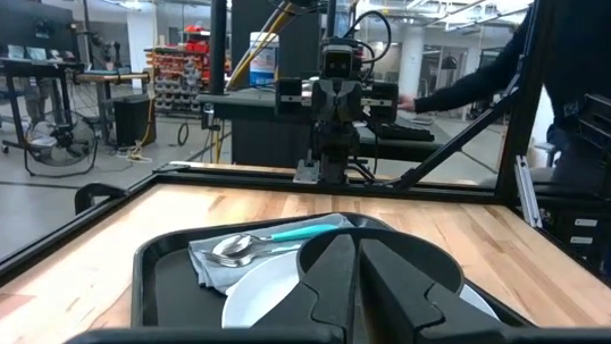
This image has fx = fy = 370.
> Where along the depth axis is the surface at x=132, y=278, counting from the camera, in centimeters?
41.0 centimeters
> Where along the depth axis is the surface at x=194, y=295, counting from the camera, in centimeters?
40.4 centimeters
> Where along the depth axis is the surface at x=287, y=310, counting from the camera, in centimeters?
6.2 centimeters
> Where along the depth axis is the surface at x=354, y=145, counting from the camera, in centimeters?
74.5 centimeters
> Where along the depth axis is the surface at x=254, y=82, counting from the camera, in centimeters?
139.4 centimeters
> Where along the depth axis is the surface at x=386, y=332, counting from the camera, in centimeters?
7.2 centimeters
